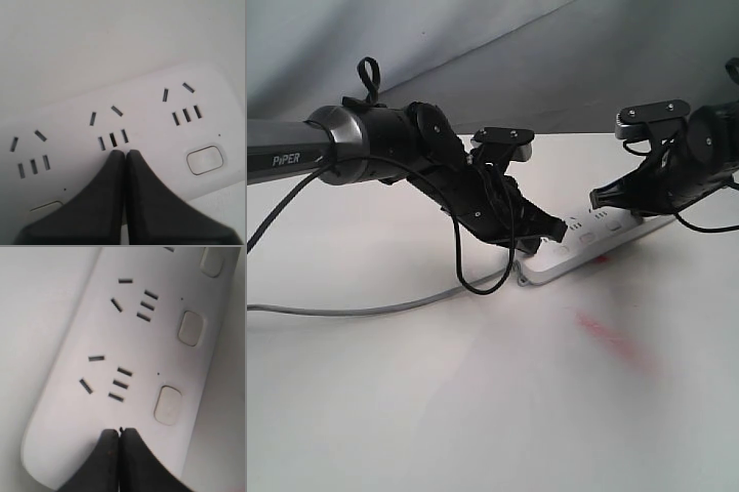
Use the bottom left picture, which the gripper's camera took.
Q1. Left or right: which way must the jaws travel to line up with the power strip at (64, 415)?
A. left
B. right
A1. A

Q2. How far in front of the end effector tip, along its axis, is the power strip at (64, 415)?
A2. 18 mm

